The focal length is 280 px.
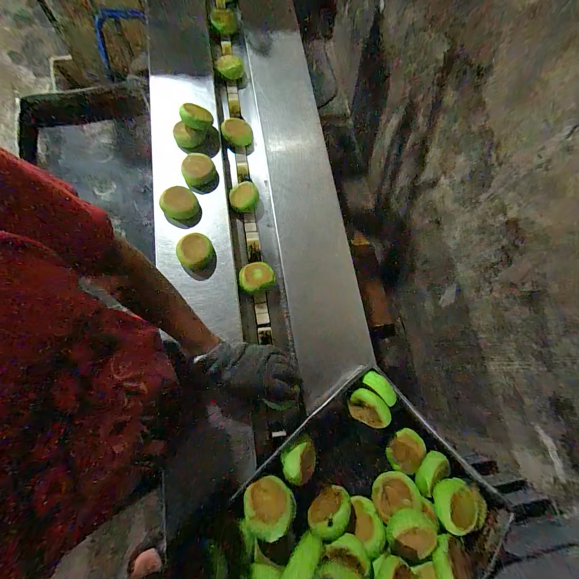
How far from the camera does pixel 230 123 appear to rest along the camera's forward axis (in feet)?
2.391

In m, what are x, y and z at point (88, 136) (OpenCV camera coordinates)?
(-0.623, -0.475, 0.864)

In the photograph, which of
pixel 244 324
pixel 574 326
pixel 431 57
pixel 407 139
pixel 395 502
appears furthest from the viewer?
pixel 407 139

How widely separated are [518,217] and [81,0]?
1.617 m

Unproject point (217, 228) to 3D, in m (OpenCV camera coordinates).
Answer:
(-0.164, -0.140, 0.633)

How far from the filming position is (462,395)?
1.060 m

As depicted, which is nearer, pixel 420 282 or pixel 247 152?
pixel 247 152

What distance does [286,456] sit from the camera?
0.481 m

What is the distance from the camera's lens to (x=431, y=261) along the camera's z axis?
3.915 feet

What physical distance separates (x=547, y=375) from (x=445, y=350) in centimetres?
36.5

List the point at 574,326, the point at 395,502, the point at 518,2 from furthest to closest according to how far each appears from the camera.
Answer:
the point at 518,2 > the point at 574,326 > the point at 395,502

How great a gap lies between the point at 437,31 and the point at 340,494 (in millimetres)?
1531

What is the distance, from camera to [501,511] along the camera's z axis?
49.2cm

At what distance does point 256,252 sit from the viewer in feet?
2.216

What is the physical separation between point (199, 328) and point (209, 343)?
0.104ft

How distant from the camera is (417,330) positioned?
1266 mm

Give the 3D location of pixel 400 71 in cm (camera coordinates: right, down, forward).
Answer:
(51.3, -100.8, 128.7)

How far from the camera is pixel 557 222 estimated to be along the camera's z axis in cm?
71.3

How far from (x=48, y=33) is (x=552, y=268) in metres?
2.868

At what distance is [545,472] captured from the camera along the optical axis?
2.550 ft

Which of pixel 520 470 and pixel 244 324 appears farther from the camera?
pixel 520 470

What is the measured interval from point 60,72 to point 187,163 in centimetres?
142.3

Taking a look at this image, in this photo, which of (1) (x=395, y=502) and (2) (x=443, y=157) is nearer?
(1) (x=395, y=502)
